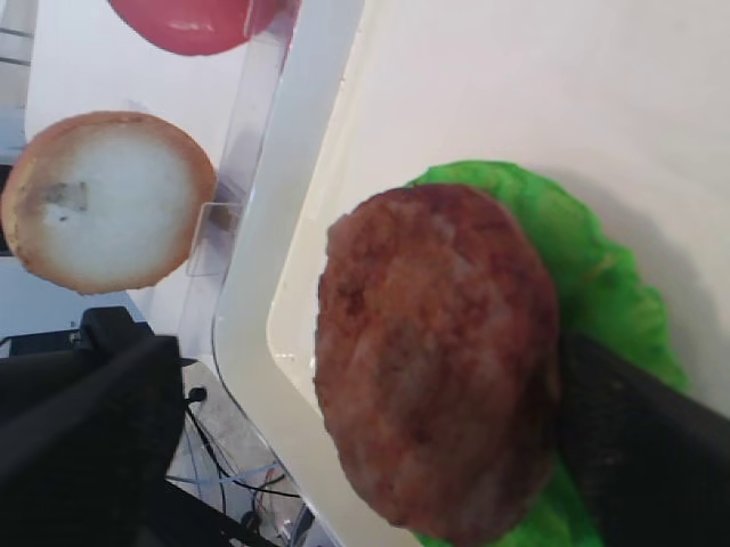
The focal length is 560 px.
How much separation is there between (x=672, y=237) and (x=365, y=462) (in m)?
0.10

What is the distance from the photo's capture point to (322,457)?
0.23 m

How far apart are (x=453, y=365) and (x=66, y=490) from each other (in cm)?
7.1

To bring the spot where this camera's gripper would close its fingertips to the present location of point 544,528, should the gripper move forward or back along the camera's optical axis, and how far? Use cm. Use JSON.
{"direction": "forward", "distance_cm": 2.4}

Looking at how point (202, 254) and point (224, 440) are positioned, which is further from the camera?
point (224, 440)

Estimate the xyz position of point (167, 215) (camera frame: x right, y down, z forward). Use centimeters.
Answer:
(-10.3, -2.0, 28.6)

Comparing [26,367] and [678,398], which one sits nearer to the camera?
[678,398]

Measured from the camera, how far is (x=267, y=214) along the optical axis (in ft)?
0.84

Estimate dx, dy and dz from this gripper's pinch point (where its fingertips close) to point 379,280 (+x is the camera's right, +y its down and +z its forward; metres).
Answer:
(0.003, -0.019, 0.009)

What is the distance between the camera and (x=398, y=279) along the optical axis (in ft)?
0.42

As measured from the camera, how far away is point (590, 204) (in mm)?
160

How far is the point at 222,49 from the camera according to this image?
0.822ft

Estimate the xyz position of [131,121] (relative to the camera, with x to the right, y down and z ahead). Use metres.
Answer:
(-0.109, -0.062, 0.258)

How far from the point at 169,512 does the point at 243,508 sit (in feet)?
5.21

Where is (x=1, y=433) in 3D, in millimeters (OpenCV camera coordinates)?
(-52, 25, 80)

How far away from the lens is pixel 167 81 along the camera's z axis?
0.36 m

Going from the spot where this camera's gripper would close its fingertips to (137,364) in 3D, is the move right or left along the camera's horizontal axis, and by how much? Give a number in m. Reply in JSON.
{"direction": "left", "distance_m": 0.042}

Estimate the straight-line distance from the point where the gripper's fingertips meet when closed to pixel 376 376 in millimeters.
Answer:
6

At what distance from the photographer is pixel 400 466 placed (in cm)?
12.2

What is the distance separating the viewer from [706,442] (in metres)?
0.08

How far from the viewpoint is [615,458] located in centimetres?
9.8

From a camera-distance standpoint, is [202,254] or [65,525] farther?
[202,254]

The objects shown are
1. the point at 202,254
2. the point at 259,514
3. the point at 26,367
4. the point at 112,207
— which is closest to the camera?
the point at 112,207

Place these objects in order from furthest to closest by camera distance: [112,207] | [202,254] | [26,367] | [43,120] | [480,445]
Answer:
[43,120] > [26,367] > [202,254] > [112,207] > [480,445]

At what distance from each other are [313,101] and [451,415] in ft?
0.53

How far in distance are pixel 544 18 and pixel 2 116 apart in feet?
3.74

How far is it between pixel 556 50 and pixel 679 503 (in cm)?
13.0
